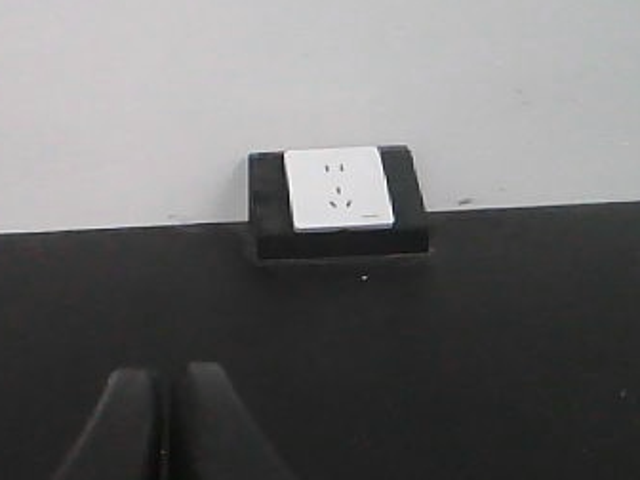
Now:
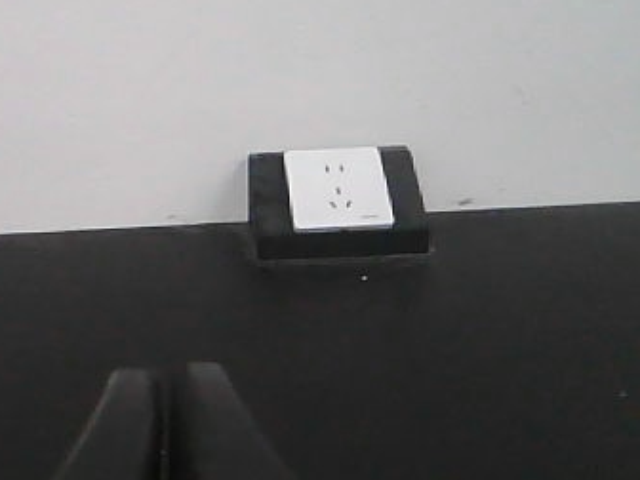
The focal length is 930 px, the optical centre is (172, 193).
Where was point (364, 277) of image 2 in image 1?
[364, 276]
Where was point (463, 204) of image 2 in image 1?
[464, 204]
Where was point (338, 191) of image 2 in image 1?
[338, 191]
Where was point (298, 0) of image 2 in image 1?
[298, 0]
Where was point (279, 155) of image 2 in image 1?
[279, 154]
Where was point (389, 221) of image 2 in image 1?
[389, 221]
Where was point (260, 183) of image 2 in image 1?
[259, 183]
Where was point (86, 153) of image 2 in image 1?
[86, 152]
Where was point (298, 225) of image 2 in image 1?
[298, 225]
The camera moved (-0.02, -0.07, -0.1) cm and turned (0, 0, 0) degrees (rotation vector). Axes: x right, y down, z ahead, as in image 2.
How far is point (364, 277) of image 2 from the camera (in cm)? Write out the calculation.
Same point in image 1: (364, 276)
Lens distortion: small
With the camera's turn undone = (364, 276) rotated by (0, 0, 0) degrees = (364, 276)
Shift in y = 276 − 277 = -1 px, too small to triangulate
Depth by eye ≈ 76.3 cm
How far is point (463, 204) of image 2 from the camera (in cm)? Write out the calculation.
Same point in image 1: (464, 204)
Lens distortion: small
With the camera's turn undone = (464, 204) rotated by (0, 0, 0) degrees = (464, 204)
Shift in x = 464 − 463 = 1 px, too small to triangulate
Depth by eye ≈ 88.6 cm
